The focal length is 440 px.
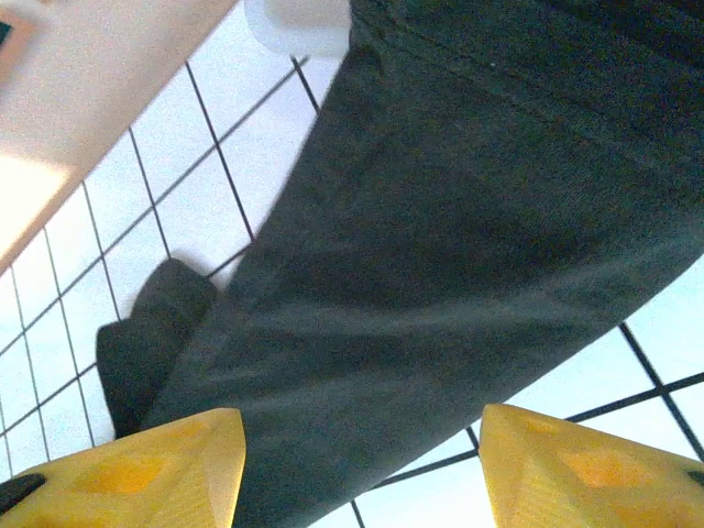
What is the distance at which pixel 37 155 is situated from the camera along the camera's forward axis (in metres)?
0.462

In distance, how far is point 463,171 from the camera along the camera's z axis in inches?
8.19

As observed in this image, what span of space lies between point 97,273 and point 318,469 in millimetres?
342

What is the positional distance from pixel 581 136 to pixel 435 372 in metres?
0.135

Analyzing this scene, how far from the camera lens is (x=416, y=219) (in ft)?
0.730

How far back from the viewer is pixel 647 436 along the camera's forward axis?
0.690 ft

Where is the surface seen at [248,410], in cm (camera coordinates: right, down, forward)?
(-6.9, 9.4, 28.8)

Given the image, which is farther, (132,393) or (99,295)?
(99,295)

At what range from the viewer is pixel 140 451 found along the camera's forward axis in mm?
71

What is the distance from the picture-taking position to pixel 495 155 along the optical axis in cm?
20.1

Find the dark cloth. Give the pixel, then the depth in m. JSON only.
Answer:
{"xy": [462, 220], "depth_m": 0.216}

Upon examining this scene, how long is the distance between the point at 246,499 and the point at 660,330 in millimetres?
278

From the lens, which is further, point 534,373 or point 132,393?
point 132,393

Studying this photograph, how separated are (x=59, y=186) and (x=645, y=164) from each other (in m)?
0.574

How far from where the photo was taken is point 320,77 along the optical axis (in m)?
0.324

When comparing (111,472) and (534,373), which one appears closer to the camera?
(111,472)

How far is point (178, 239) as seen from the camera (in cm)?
40.1

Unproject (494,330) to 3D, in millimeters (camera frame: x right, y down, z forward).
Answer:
(72, 31, 219)
